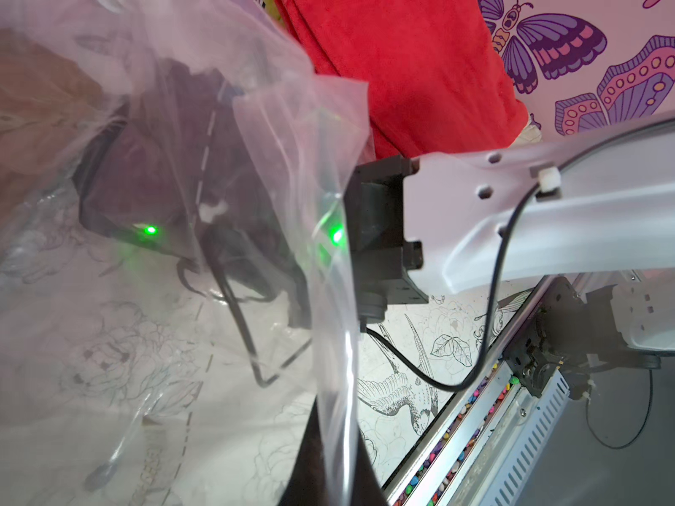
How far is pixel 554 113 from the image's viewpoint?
0.555 m

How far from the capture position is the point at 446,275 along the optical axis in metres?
0.133

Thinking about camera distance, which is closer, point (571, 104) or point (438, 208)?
point (438, 208)

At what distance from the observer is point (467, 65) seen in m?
0.332

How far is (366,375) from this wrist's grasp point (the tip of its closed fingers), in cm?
25.8

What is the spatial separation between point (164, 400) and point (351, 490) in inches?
10.78

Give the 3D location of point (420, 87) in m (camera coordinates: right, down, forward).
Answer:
(0.088, -0.167, 0.303)

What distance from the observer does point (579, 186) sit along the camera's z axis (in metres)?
0.112

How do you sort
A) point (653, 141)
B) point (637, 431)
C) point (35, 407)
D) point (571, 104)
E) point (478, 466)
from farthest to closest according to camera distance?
point (571, 104)
point (637, 431)
point (478, 466)
point (35, 407)
point (653, 141)

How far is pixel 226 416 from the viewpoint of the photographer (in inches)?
10.91

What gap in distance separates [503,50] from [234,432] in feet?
2.489

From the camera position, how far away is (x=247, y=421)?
0.282 meters

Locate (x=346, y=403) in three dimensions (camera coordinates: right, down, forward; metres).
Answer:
(0.003, 0.042, 0.085)

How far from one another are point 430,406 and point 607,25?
2.025 ft

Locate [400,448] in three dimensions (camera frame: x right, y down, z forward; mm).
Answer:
(72, 210, 329)

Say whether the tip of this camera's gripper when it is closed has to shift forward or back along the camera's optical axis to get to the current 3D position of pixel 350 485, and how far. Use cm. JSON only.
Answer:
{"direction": "back", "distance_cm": 3.6}

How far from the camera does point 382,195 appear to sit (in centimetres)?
15.6

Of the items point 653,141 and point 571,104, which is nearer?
point 653,141

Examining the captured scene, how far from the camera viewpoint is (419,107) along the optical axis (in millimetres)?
298

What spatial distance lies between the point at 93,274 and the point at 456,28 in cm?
46.0

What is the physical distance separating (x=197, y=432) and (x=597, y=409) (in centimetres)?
57.6

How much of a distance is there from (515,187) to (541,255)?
30mm

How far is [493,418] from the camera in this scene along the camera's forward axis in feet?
1.264

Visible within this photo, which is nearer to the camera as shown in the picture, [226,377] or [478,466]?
[226,377]

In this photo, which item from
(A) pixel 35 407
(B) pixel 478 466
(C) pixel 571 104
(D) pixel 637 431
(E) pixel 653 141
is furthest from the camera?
(C) pixel 571 104

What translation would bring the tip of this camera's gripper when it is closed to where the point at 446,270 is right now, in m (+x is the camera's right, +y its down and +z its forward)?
(0.051, -0.041, 0.035)

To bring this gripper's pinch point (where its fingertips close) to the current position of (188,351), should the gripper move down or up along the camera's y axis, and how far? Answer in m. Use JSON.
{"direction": "down", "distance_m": 0.041}
